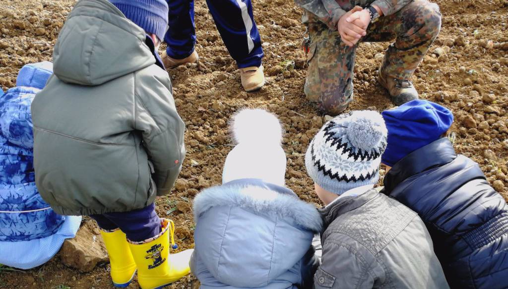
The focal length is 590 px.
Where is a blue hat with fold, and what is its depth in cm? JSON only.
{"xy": [413, 128], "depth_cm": 159.6}
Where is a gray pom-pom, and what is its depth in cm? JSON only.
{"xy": [366, 129], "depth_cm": 138.7}
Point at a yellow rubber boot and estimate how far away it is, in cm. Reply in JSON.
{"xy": [119, 257], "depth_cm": 179.0}
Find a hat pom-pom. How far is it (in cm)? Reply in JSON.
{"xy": [256, 127], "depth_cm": 158.2}
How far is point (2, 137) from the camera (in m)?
1.653
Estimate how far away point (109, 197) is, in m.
1.470
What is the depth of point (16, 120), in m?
1.594
